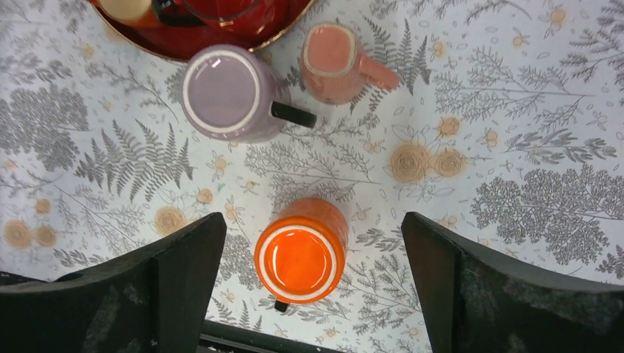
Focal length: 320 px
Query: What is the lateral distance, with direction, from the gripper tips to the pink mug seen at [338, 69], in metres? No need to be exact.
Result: 0.02m to the right
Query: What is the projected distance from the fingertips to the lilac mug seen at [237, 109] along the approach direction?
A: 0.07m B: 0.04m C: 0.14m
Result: C
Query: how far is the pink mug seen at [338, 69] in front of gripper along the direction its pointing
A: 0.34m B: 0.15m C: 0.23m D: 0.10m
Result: B
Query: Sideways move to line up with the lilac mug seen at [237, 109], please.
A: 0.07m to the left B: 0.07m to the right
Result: A
